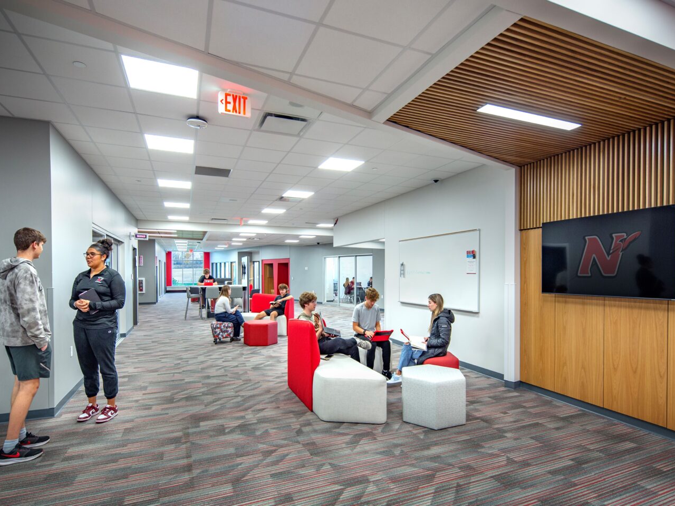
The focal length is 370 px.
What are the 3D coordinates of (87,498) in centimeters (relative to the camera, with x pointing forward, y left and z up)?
(249, 167, -164)

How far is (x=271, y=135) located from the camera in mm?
4488

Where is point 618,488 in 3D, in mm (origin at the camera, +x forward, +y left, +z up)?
(2618, -2010, -1685)

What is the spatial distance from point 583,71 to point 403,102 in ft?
4.47

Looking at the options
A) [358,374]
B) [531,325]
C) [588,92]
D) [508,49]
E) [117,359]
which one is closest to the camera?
[508,49]

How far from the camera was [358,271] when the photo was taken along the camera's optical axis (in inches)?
610

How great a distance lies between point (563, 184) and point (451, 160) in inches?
59.9

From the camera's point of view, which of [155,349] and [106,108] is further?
[155,349]

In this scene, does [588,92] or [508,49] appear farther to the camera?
[588,92]

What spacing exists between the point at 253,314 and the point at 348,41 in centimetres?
756

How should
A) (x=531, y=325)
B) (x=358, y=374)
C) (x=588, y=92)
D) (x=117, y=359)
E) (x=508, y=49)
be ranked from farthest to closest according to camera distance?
1. (x=117, y=359)
2. (x=531, y=325)
3. (x=358, y=374)
4. (x=588, y=92)
5. (x=508, y=49)

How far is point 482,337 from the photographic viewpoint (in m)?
5.55

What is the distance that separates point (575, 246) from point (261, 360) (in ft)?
16.4

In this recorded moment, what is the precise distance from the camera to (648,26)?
223cm

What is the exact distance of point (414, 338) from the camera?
17.1 ft

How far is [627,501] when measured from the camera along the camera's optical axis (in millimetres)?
2476

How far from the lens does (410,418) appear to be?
12.1 feet

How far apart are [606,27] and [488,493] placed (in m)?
3.05

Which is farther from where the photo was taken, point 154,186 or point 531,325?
point 154,186

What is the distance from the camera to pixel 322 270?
18308 millimetres

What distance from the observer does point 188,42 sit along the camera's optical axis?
8.53ft

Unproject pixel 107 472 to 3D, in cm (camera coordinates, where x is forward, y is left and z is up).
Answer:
(283, 174, -166)

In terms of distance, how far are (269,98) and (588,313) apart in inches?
164
